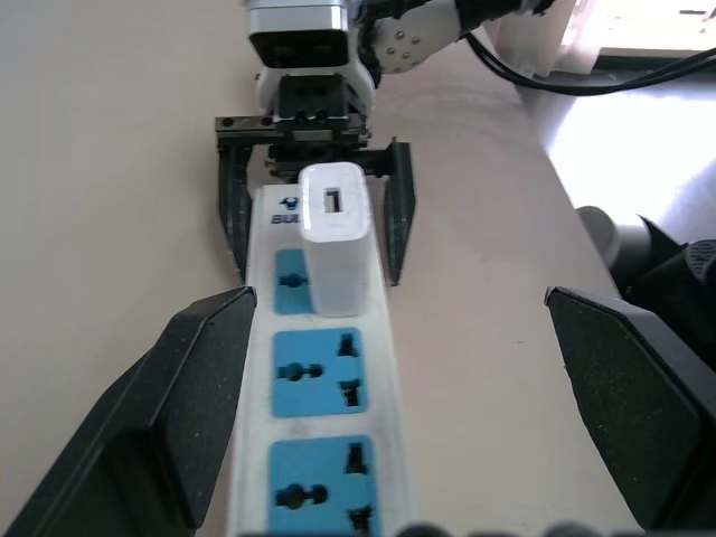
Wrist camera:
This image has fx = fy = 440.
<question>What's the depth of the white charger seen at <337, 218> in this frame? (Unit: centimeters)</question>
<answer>14.9 centimeters</answer>
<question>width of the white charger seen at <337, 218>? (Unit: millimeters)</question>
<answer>21 millimeters</answer>
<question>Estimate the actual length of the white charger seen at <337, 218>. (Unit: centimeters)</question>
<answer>5.8 centimeters</answer>
